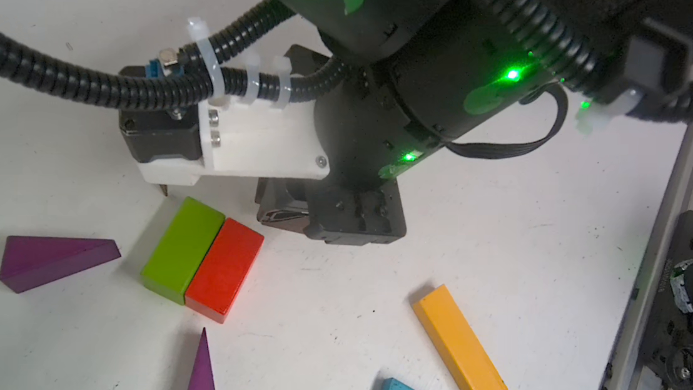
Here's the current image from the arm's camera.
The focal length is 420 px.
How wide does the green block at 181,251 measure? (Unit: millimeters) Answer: 30 mm
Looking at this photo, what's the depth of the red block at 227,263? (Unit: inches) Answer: 11.2 in
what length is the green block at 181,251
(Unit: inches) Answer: 2.5 in
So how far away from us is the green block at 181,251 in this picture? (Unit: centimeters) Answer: 27.8 cm
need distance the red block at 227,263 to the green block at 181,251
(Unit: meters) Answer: 0.030 m
